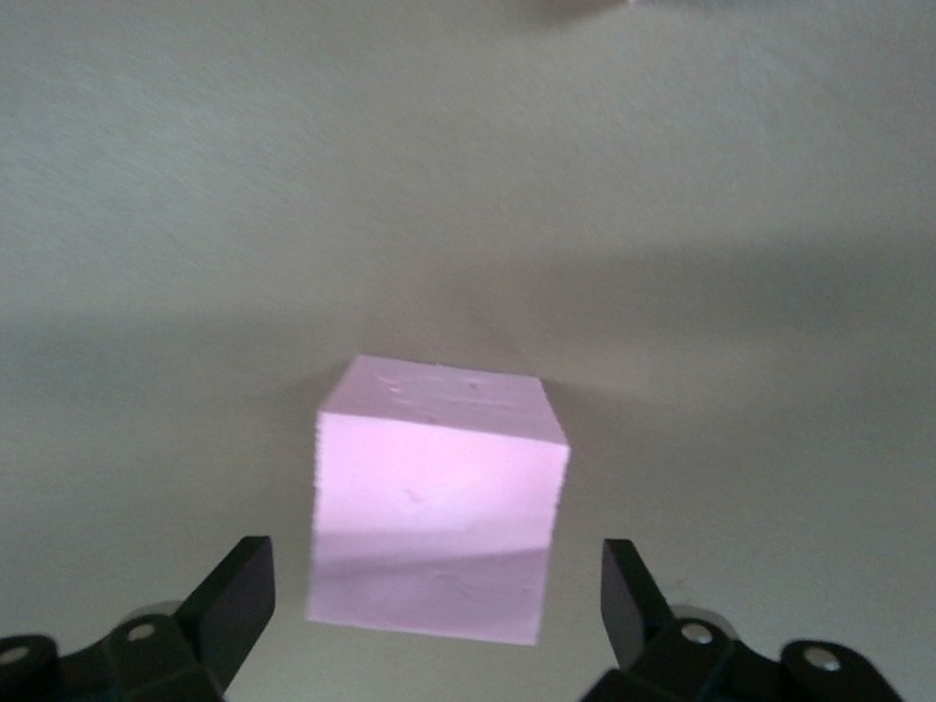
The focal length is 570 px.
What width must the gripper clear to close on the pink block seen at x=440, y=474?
approximately 6 cm
